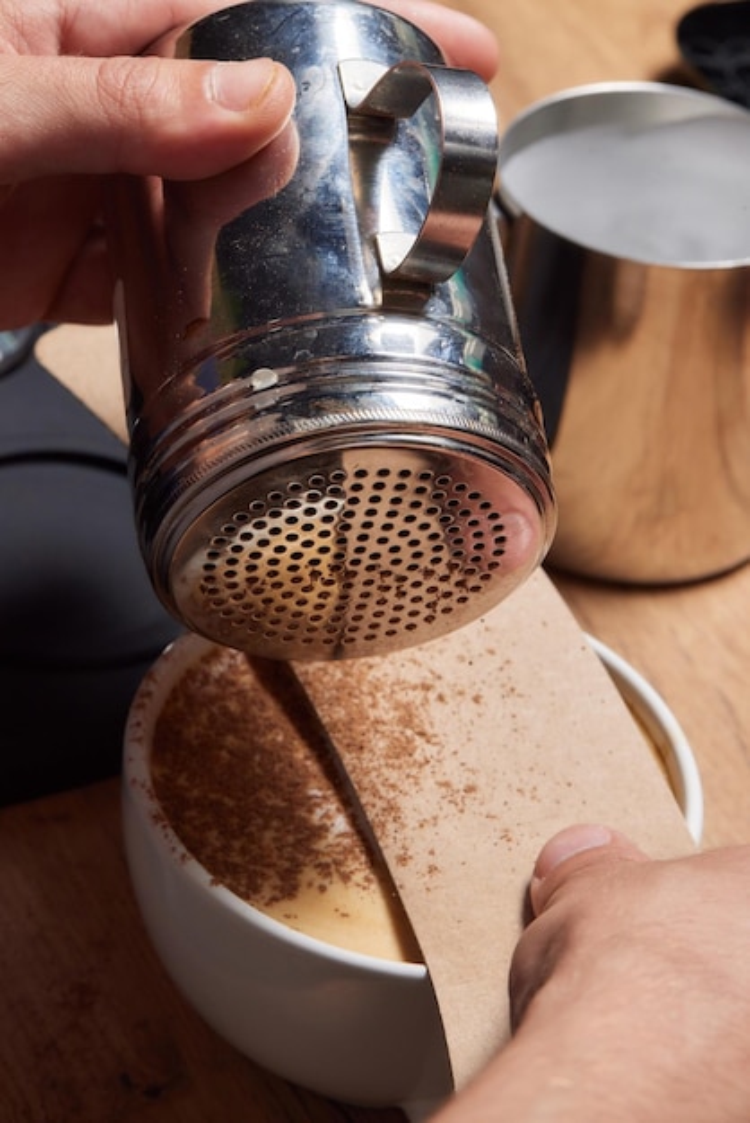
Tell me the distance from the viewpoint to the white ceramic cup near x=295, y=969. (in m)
Maybe 0.420m.
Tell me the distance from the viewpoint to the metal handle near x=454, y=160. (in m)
Maybe 0.371m.
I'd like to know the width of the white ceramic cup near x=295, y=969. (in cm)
Close to 10.6cm.
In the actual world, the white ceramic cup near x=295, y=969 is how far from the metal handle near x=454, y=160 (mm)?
Somewhere around 154mm.
